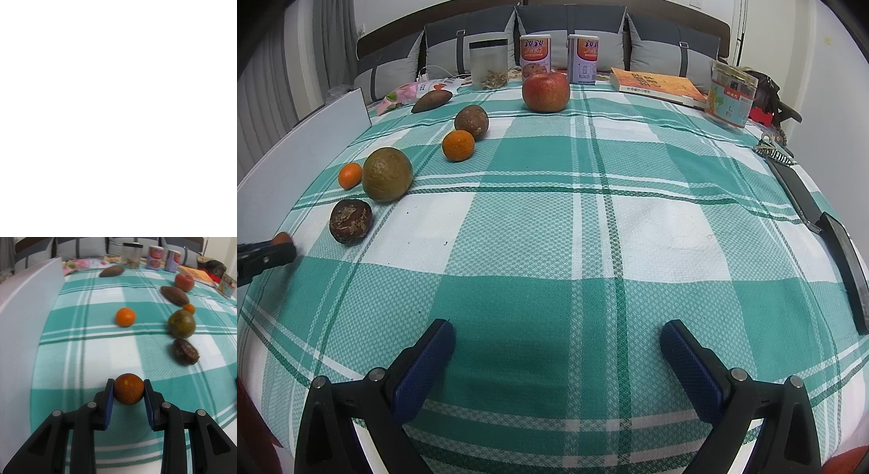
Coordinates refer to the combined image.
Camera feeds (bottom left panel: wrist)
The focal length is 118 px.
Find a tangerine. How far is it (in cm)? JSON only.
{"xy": [126, 317], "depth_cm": 18.0}
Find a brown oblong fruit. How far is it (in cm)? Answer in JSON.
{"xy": [174, 294], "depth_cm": 24.0}
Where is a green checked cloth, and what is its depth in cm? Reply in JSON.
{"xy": [95, 359], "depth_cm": 15.5}
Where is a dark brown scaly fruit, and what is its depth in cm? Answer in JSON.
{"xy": [185, 351], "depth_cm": 14.2}
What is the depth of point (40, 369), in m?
0.14
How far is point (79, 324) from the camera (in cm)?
19.1
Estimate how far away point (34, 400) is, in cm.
11.0
